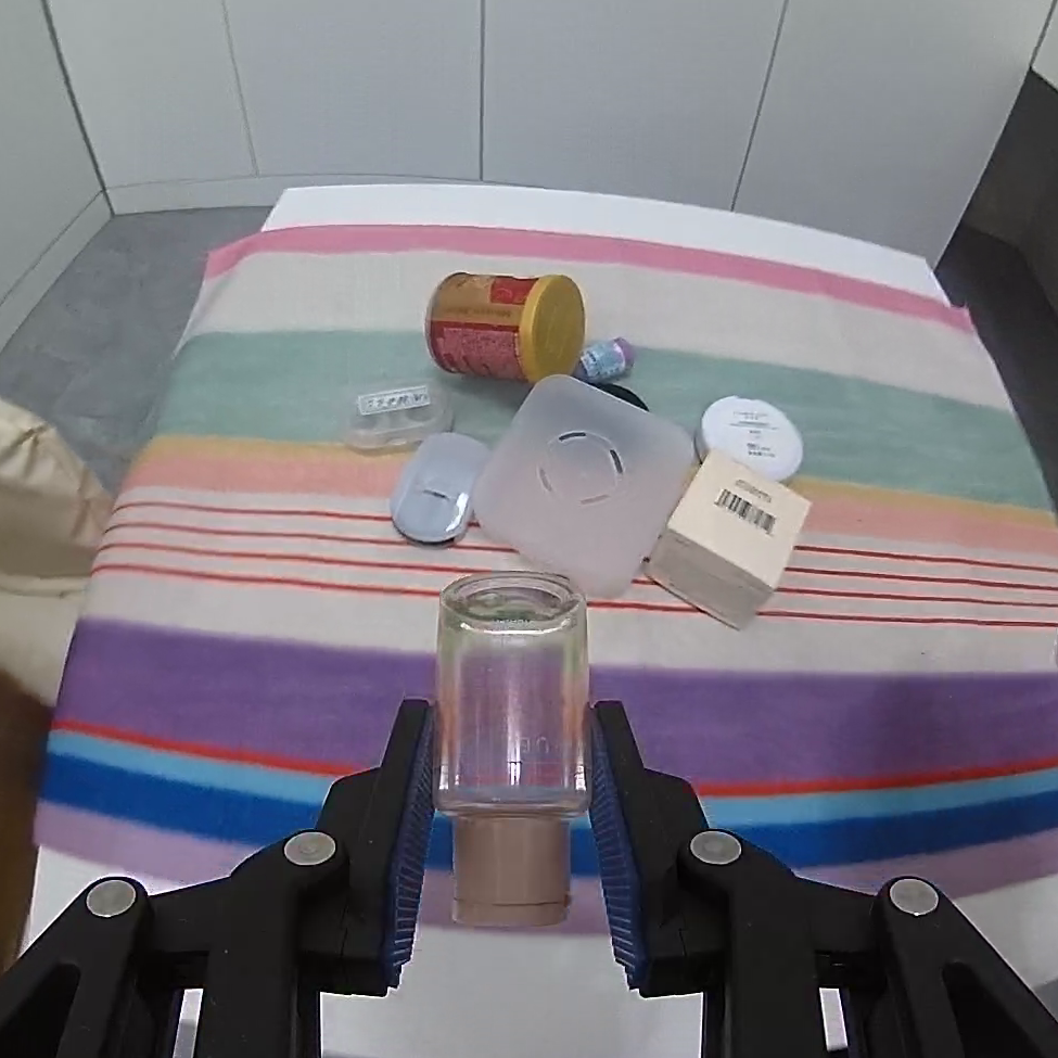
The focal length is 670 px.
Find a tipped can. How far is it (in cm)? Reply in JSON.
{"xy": [505, 329], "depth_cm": 29.4}
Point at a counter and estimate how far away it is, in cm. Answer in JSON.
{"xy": [509, 1015], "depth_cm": 20.5}
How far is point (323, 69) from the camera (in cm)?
91.8
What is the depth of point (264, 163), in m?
1.11
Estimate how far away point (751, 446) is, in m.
0.31
